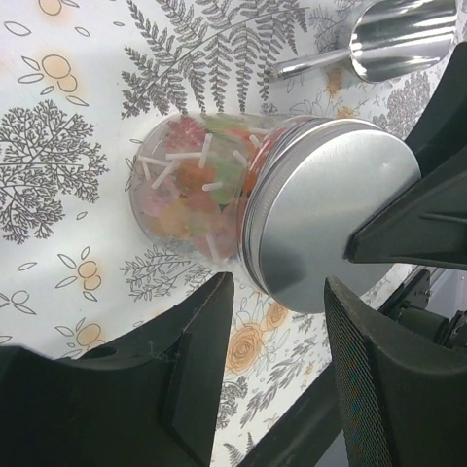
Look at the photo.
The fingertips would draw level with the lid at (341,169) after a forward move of 3 cm.
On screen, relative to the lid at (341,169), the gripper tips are lower.
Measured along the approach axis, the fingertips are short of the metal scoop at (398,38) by 23 cm.
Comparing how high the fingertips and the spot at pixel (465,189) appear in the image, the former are lower.
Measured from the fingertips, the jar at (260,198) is 3 cm away.
